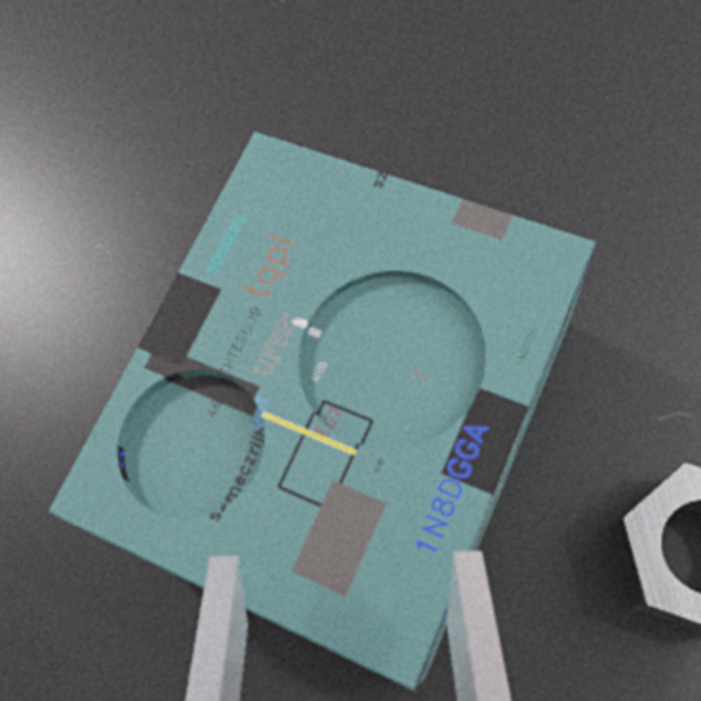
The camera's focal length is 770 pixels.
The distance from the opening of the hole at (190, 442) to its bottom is 0.5 centimeters.
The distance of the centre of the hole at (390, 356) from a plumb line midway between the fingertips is 5.7 centimeters.
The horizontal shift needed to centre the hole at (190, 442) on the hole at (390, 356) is 5.3 centimeters.
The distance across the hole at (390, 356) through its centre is 4.6 centimeters.
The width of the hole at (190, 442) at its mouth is 3.7 centimeters.
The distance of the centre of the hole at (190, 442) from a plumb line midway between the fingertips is 5.7 centimeters.
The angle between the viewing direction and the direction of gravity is 22°.
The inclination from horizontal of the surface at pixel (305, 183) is 0°.
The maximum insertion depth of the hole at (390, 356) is 0.4 centimeters.
